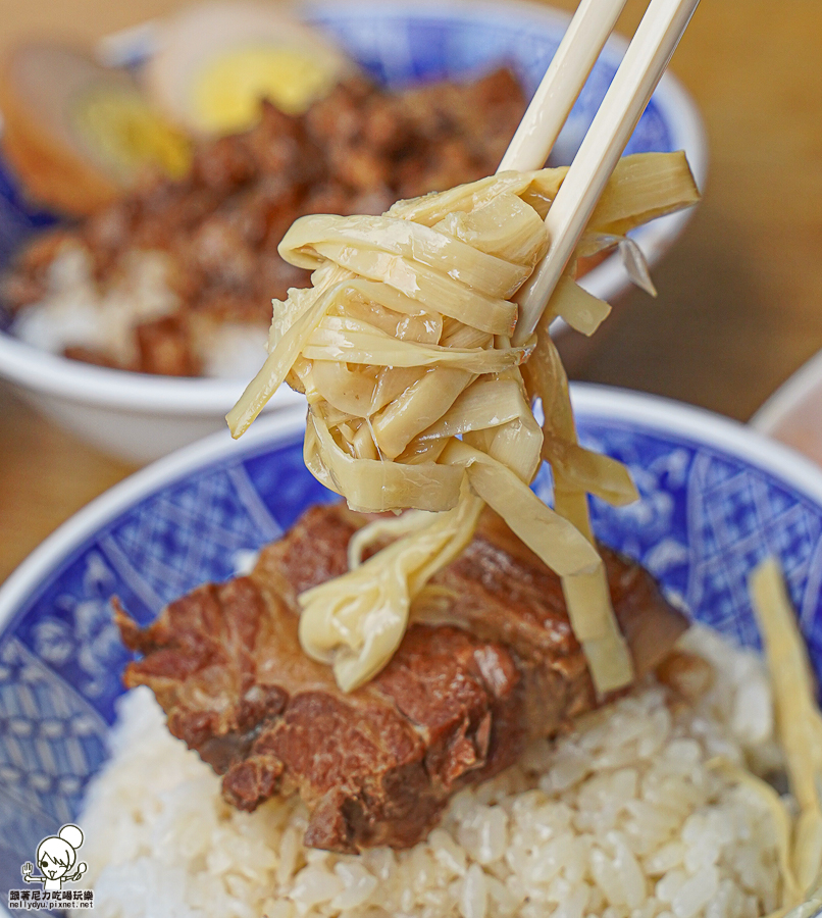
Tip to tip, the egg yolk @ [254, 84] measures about 0.033 metres.
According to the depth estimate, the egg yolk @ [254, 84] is 0.365 metres from the camera.
